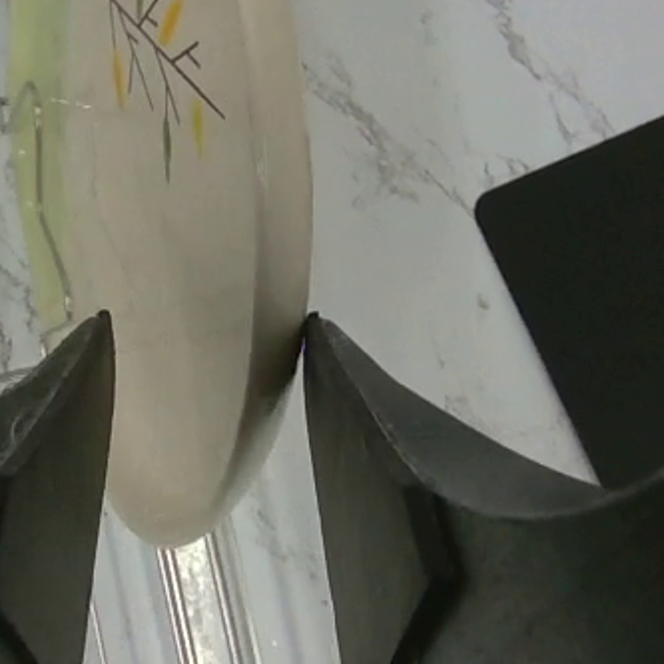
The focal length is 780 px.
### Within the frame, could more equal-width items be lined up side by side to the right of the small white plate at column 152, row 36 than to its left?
Yes.

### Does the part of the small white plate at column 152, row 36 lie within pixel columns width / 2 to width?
No.

